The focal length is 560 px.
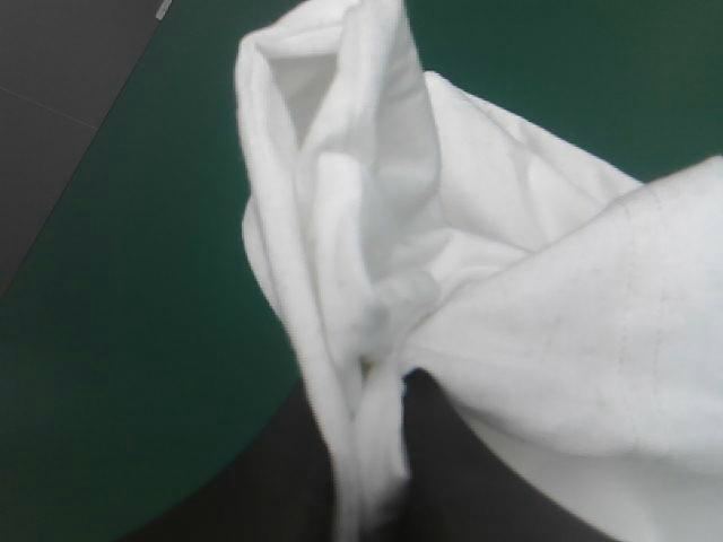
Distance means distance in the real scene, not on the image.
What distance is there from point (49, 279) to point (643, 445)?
51.8 cm

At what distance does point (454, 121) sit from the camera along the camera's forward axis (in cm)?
22.7

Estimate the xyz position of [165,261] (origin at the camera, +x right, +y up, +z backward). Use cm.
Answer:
(-14.1, -1.2, -40.5)

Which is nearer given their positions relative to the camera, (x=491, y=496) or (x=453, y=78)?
(x=491, y=496)

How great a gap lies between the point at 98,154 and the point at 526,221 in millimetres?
457

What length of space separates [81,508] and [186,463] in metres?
0.12

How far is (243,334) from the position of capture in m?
0.33

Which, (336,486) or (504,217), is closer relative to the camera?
(336,486)

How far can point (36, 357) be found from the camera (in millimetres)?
490

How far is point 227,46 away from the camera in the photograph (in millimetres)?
440

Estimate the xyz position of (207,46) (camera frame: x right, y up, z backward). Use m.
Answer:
(-0.126, 0.162, -0.460)

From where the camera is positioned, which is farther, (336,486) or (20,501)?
(20,501)

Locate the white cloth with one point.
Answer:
(373,226)

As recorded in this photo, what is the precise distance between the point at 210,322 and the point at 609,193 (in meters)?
0.25

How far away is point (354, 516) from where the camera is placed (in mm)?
81

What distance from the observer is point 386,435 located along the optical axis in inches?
3.44

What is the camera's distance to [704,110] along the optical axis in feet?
0.67

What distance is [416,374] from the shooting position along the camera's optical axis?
10.6 cm
